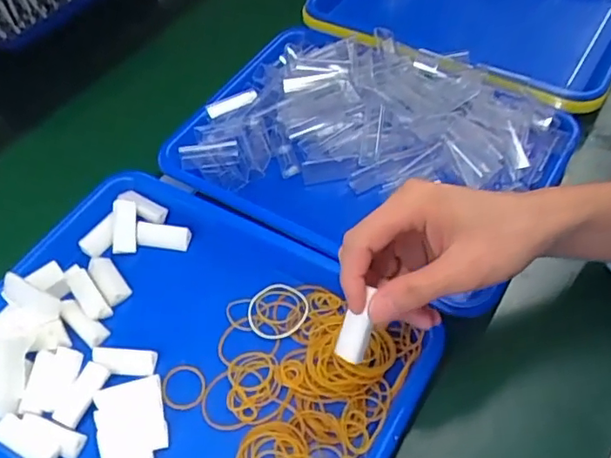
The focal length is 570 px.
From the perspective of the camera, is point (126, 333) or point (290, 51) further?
point (290, 51)

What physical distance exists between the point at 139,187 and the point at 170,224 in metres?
0.047

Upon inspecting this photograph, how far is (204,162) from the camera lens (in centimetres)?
53.1

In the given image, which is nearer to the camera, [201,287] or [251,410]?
[251,410]

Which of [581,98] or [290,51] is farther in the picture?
[290,51]

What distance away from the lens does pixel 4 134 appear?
881mm

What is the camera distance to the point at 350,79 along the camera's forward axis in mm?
540

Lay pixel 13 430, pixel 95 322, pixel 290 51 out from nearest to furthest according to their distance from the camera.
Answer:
1. pixel 13 430
2. pixel 95 322
3. pixel 290 51

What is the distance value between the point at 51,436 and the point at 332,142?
1.086 ft

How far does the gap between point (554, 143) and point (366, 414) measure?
0.980 feet

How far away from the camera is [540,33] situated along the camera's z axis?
2.653ft

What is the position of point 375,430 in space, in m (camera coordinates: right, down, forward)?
(0.048, 0.138, 0.387)

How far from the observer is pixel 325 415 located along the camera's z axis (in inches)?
15.52

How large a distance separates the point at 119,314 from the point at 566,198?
34.4 cm

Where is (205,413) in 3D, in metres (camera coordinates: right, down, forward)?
(-0.072, 0.132, 0.407)

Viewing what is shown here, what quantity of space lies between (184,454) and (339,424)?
10.8 centimetres

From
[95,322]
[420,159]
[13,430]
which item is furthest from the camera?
[420,159]

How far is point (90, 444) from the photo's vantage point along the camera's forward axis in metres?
0.400

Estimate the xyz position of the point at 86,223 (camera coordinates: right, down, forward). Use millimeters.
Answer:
(-189, -5, 490)

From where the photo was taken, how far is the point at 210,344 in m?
0.447

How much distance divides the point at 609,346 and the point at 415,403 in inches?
6.40

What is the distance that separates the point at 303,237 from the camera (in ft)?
1.546

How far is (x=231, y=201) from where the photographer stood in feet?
1.626
